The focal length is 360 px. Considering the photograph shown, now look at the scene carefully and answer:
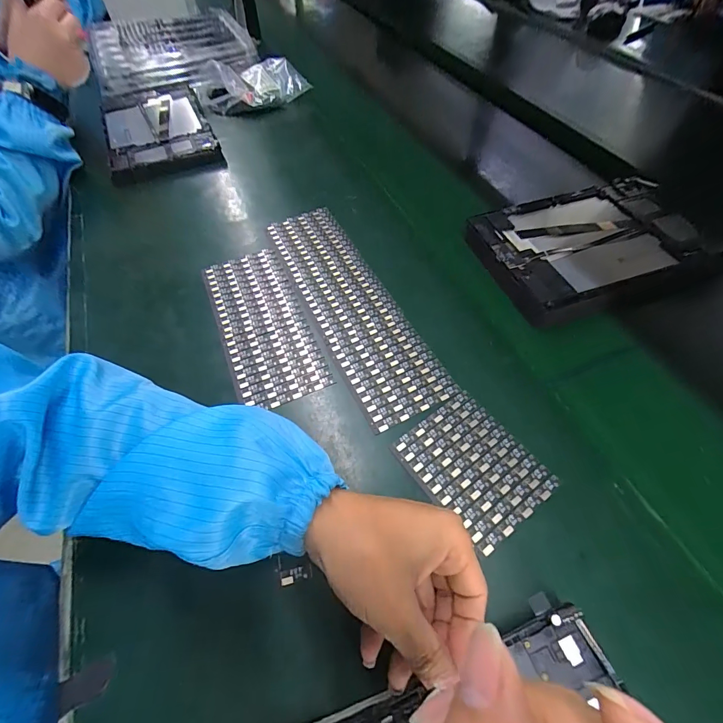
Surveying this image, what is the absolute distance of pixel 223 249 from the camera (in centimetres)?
42.6

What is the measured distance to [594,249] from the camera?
39.0cm

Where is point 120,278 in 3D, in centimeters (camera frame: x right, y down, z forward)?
(-27.5, -9.4, 41.5)

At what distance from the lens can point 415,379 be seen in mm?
319

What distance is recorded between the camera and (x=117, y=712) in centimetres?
21.0

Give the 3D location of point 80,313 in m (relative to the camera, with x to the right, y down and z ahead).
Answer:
(-0.291, -0.049, 0.377)

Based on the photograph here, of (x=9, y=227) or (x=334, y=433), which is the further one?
(x=9, y=227)

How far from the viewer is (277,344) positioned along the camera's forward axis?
34.3 centimetres

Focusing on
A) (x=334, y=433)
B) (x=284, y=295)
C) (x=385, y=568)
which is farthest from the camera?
(x=284, y=295)

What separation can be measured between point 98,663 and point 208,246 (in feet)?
1.257

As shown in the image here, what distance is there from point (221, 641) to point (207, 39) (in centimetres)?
92.9

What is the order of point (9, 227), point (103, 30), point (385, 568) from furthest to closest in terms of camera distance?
point (103, 30)
point (9, 227)
point (385, 568)

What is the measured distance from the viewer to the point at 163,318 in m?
0.364

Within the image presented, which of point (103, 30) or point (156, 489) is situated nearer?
point (156, 489)

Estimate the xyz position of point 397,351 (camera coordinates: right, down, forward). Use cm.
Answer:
(3.3, -0.9, 33.6)

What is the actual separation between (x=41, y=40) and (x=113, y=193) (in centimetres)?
22.0

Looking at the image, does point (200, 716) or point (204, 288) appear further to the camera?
point (204, 288)

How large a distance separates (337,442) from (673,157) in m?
1.080

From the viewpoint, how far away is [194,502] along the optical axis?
0.189 metres

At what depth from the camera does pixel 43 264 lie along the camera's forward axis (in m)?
0.537

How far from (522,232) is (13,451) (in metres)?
0.471

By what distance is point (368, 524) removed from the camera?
0.189 meters

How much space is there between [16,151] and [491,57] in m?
1.174
